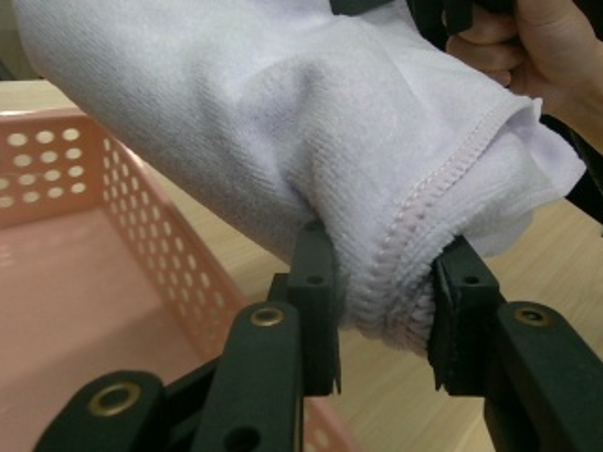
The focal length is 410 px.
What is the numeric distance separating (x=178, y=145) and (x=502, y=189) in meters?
0.097

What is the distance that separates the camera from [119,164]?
0.296m

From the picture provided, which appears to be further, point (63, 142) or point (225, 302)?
point (63, 142)

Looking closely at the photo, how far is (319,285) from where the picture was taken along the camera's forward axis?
7.5 cm

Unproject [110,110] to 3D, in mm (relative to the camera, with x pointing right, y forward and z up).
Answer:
(-59, 132, 36)

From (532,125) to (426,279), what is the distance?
0.240 ft

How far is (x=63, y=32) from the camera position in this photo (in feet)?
0.396

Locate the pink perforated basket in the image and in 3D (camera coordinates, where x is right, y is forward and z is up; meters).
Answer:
(51, 283), at (-0.167, 0.290, -0.039)

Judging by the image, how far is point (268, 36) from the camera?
140mm

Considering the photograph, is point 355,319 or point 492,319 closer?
point 492,319

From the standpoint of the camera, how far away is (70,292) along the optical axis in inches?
11.37

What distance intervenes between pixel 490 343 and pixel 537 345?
0.014 m

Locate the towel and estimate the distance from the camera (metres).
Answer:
(249,121), 0.107 metres

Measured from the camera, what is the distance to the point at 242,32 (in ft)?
0.449

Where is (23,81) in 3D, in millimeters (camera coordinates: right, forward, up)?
(-285, 446, 149)

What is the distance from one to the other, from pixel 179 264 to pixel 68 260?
0.327 feet

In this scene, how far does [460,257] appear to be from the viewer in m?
0.084

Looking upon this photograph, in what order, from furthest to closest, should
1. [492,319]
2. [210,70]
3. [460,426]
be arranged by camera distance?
[460,426]
[210,70]
[492,319]

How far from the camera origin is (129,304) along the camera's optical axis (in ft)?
0.961
